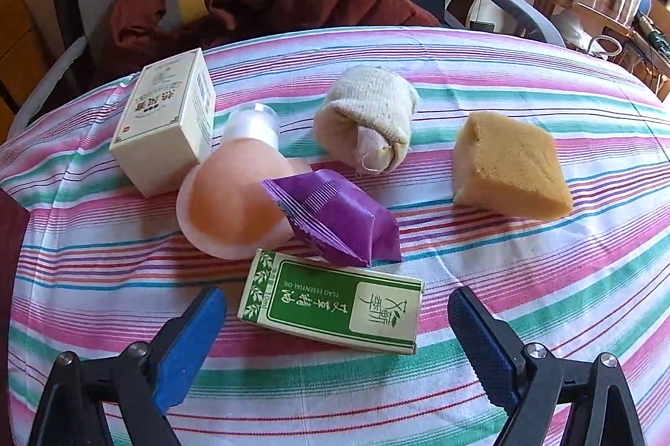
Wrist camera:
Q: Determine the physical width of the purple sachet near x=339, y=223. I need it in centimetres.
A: 3.2 cm
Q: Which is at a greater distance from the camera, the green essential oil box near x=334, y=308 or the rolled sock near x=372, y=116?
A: the rolled sock
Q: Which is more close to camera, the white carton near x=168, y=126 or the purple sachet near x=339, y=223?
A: the purple sachet
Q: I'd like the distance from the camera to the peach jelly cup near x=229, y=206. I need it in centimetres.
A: 12.7 cm
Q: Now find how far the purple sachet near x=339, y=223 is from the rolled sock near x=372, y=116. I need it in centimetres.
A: 6.3 cm
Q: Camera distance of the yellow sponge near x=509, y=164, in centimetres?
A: 13.5 cm
